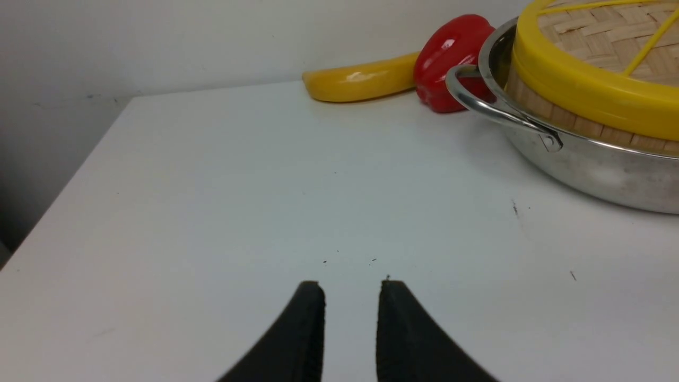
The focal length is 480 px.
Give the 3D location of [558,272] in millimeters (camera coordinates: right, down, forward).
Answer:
(144, 50, 320)

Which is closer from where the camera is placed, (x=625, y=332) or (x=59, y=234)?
(x=625, y=332)

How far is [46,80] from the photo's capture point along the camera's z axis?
553 mm

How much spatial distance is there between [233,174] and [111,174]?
0.386 feet

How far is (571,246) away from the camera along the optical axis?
0.337 meters

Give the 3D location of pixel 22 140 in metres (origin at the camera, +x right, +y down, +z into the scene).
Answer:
(-0.399, -0.071, 0.601)

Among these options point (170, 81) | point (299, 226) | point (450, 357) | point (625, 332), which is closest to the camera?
point (450, 357)

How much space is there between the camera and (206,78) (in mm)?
566

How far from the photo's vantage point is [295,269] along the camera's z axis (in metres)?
0.339

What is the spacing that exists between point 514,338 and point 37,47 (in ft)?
1.825

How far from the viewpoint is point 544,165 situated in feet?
1.226

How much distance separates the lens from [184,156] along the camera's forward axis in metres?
0.467

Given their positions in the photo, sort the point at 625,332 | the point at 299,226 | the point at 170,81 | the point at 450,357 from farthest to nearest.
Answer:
the point at 170,81 > the point at 299,226 > the point at 625,332 > the point at 450,357

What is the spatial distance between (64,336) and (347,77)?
1.127 ft

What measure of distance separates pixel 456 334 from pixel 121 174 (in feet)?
1.102

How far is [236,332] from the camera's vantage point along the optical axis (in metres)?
0.300

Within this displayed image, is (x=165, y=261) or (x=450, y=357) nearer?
(x=450, y=357)

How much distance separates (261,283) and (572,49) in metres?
0.282

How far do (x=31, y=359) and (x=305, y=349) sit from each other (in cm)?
29.2

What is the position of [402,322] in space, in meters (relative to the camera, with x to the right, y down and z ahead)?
(0.012, 0.024, 0.093)

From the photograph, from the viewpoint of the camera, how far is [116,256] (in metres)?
0.363

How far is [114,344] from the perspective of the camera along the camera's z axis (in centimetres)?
30.1

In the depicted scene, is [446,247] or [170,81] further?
[170,81]
